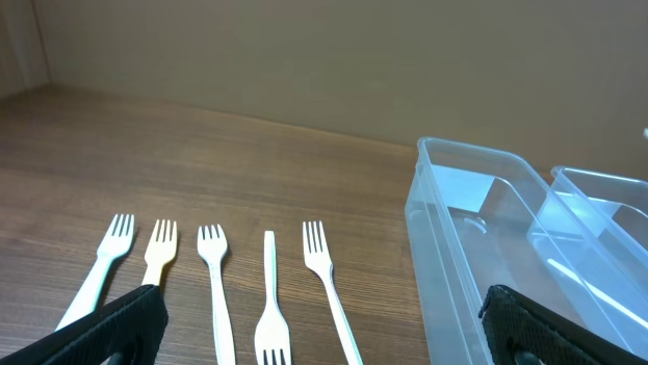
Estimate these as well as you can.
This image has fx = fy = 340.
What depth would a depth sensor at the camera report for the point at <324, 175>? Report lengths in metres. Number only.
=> 0.489
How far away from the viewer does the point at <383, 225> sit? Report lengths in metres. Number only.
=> 0.412
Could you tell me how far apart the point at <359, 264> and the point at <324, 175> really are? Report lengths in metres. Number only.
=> 0.174
